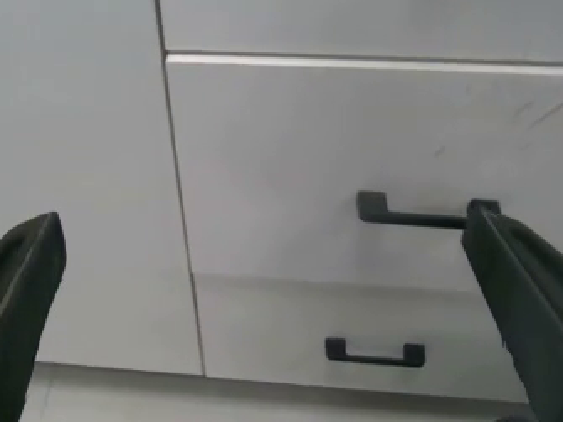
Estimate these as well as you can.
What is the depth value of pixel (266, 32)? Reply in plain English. Relative to the camera, pixel (266, 32) sits at a depth of 32.5 centimeters.
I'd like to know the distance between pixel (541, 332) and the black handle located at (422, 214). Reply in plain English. From pixel (541, 332) to the black handle located at (422, 214) it is 31.8 centimeters.
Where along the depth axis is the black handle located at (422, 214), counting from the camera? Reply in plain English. Seen from the camera, the black handle located at (422, 214) lies at a depth of 41.5 centimeters.
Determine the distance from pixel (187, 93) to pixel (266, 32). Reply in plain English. Between pixel (187, 93) and pixel (266, 32), the distance is 6.4 centimeters.
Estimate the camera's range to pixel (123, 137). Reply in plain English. From the lens, pixel (123, 137) is about 37.8 centimeters away.
